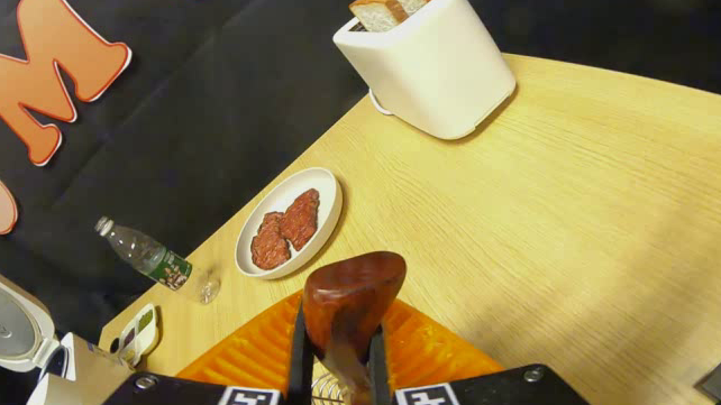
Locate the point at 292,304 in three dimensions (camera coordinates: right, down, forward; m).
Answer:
(-0.027, 0.050, 0.144)

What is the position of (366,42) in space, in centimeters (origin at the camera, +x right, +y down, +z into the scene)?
(0.8, -17.3, 31.1)

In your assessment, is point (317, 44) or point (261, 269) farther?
point (317, 44)

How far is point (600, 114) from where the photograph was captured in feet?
0.852

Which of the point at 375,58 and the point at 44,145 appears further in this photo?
the point at 44,145

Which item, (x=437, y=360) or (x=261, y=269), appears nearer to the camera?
(x=437, y=360)

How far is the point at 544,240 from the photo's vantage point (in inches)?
9.40

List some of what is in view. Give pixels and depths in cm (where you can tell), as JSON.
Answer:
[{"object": "plastic bottle", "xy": [147, 257], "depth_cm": 44.1}, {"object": "rice cooker", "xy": [62, 399]}, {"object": "white toaster", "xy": [427, 64], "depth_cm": 29.7}]

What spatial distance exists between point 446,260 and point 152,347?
53.3 centimetres

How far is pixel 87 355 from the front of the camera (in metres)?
0.379

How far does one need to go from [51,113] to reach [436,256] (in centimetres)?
72.3

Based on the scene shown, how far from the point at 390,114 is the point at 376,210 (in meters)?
0.197

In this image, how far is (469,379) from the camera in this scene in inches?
3.35

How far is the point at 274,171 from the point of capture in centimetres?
69.9

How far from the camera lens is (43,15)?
37.5cm

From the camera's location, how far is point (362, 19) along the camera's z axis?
0.344 m

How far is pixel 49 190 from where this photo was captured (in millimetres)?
565

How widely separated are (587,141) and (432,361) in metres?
0.251
